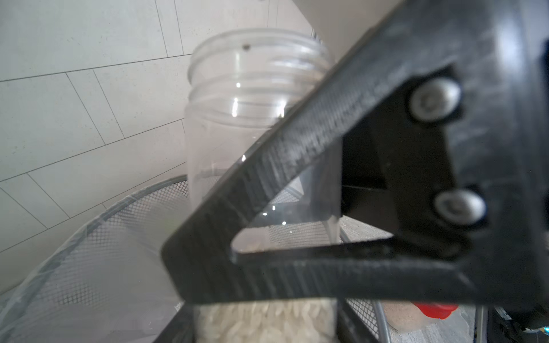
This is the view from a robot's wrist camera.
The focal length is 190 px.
Operator: How far must the arm move sideways so the gripper is aligned with the rice near column 300, row 320 in inches? Positive means right.
Robot: 0.4
